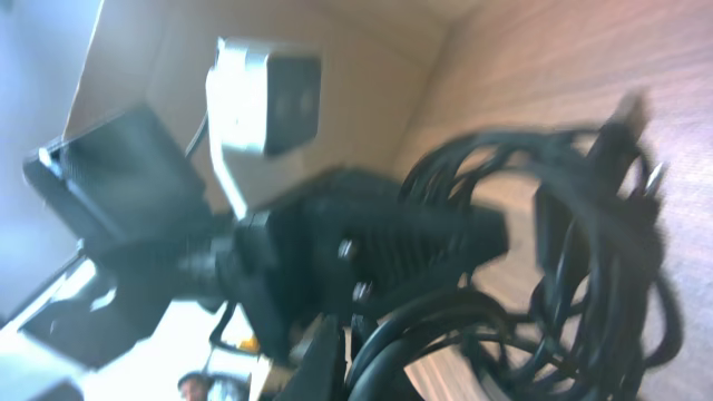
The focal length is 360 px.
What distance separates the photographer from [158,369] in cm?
224.4

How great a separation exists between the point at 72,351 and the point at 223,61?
0.664ft

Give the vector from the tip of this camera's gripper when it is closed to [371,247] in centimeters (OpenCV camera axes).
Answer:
(0.8, -1.5, 5.1)

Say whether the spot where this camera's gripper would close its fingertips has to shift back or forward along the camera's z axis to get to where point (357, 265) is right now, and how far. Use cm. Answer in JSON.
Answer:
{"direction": "forward", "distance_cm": 5.4}

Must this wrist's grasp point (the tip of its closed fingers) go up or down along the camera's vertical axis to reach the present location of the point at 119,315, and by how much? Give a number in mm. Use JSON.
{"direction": "down", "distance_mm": 32}

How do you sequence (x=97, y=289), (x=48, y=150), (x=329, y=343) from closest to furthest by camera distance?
(x=329, y=343) → (x=48, y=150) → (x=97, y=289)

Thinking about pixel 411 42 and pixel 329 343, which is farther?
pixel 411 42

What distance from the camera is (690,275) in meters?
0.223

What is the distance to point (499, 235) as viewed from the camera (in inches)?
5.28

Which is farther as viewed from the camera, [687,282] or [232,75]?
[687,282]

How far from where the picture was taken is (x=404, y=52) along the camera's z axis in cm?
85.3

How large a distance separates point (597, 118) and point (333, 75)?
61.3 cm

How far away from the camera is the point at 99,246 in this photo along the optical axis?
198 mm

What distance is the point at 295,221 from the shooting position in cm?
14.5

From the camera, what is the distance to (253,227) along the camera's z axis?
0.135 m

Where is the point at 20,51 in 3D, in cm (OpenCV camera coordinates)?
(-106.0, -47.1, 114.4)

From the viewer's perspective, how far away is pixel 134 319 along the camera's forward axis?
211 mm

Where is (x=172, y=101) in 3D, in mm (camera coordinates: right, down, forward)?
(-405, -218, 805)

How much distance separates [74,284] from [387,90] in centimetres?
76.7

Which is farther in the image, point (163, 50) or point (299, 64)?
point (163, 50)

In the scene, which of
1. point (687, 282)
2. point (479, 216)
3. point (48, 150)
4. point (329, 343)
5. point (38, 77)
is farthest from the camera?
point (38, 77)

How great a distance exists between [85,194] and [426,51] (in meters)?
0.823

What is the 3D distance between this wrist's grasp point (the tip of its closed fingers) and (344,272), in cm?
5.5

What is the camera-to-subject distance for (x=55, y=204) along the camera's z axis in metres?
0.189

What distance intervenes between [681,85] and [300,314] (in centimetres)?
33.0

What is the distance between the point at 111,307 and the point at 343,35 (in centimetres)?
77.4

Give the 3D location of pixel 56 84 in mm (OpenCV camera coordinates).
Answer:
(-978, -380, 1179)
